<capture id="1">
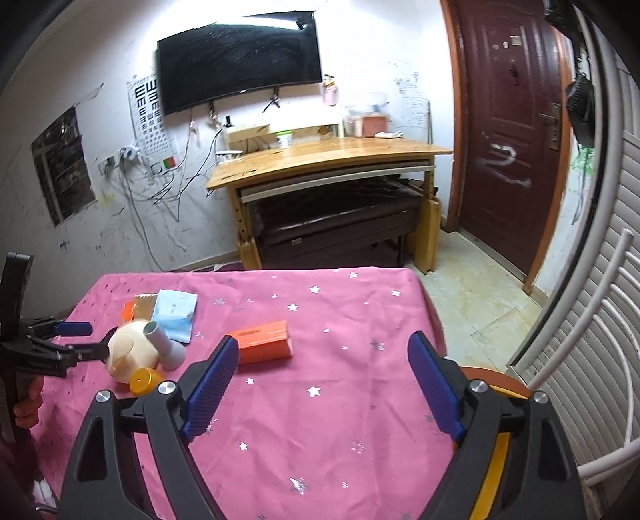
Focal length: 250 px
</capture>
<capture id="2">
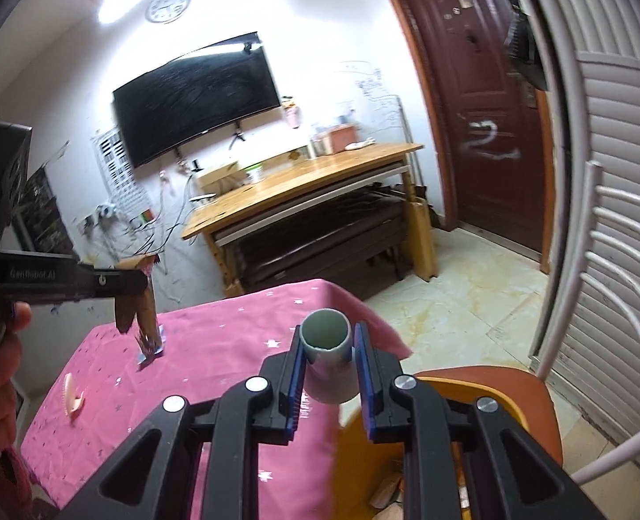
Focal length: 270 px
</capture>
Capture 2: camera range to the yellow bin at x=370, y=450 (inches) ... 13
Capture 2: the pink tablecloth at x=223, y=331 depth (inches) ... 13
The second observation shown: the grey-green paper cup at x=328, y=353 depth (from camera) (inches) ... 4
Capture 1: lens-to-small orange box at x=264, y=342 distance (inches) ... 8
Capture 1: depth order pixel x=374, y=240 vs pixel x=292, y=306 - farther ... pixel x=374, y=240
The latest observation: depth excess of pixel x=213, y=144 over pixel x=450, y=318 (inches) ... 11
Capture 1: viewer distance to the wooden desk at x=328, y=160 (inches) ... 35
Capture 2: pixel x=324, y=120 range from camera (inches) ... 63
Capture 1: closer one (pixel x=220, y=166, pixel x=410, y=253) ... pixel x=220, y=166
